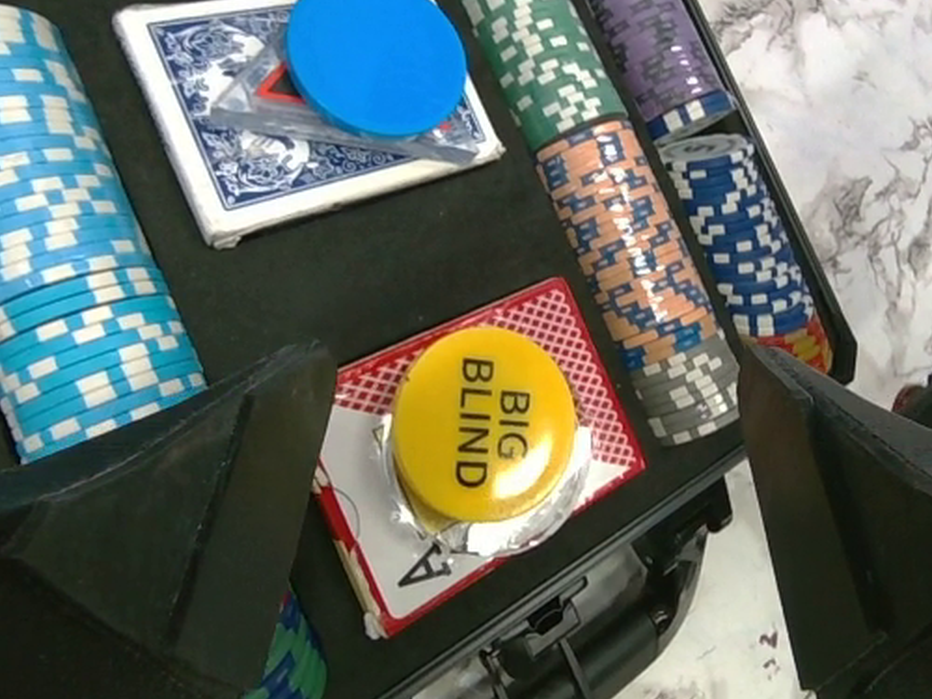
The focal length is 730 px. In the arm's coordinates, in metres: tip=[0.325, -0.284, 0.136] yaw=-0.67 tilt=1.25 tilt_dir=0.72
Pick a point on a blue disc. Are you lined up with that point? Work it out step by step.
Blue disc: at (375, 53)
Going straight down, the gripper lands at: (458, 396)
Gap right in the picture ≈ -0.030 m
Gap up in the picture ≈ 0.091 m
Picture right, in the arm's axes = (cos(yaw), sin(yaw)) = (cos(-0.67), sin(-0.67)) = (0.784, -0.621)
Picture up, in the arm's axes = (-sin(yaw), cos(yaw)) = (0.621, 0.784)
Move = gap right · picture right + gap up · picture up = -0.030 · (0.784, -0.621) + 0.091 · (0.621, 0.784) = (0.033, 0.090) m
Goal = tip + move = (0.325, -0.284) + (0.033, 0.090) = (0.358, -0.194) m
Length of the move = √(0.033² + 0.090²) = 0.096 m
Lined up (within 0.02 m)? 0.096 ≥ 0.02, so no
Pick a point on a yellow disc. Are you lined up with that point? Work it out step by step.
Yellow disc: at (481, 438)
Going straight down, the gripper lands at: (458, 396)
Gap right in the picture ≈ 0.007 m
Gap up in the picture ≈ -0.010 m
Picture right, in the arm's axes = (cos(yaw), sin(yaw)) = (cos(-0.67), sin(-0.67)) = (0.784, -0.621)
Picture up, in the arm's axes = (-sin(yaw), cos(yaw)) = (0.621, 0.784)
Move = gap right · picture right + gap up · picture up = 0.007 · (0.784, -0.621) + (-0.010) · (0.621, 0.784) = (-0.001, -0.012) m
Goal = tip + move = (0.325, -0.284) + (-0.001, -0.012) = (0.324, -0.296) m
Length of the move = √((-0.001)² + (-0.012)²) = 0.012 m
Lined up (within 0.02 m)? 0.012 < 0.02, so yes
